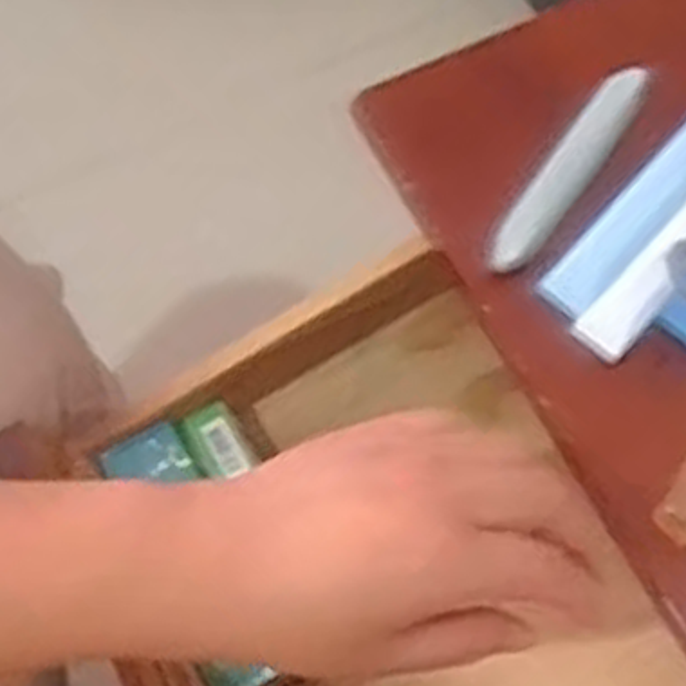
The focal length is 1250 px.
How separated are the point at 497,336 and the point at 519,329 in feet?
0.034

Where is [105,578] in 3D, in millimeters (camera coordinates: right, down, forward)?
(-75, 74, 392)

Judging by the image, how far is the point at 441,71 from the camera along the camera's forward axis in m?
0.578

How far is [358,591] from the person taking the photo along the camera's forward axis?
391 millimetres

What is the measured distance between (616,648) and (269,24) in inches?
36.59

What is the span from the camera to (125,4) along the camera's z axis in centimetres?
135.8

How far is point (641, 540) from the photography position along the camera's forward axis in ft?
1.625

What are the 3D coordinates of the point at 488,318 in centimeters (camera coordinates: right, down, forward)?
(6.3, -1.0, 54.0)

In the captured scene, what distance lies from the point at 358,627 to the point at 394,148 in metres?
0.241

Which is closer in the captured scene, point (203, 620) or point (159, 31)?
point (203, 620)

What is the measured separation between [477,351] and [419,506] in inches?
10.68

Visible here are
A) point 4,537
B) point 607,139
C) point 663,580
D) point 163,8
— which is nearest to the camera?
point 4,537

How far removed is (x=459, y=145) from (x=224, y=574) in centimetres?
25.3

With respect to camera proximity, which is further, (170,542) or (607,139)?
(607,139)

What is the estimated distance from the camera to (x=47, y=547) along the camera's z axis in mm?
388

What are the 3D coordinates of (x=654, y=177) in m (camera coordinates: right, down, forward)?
(0.135, -0.072, 0.544)

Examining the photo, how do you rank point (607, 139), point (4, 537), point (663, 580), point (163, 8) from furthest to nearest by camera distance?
point (163, 8), point (607, 139), point (663, 580), point (4, 537)

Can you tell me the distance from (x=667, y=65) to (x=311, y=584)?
0.331m

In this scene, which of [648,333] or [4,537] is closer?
[4,537]

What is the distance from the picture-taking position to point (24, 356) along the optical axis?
61.0 centimetres

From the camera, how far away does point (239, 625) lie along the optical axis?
399 mm

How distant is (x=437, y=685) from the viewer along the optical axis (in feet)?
1.972

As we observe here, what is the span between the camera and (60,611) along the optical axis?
0.390m
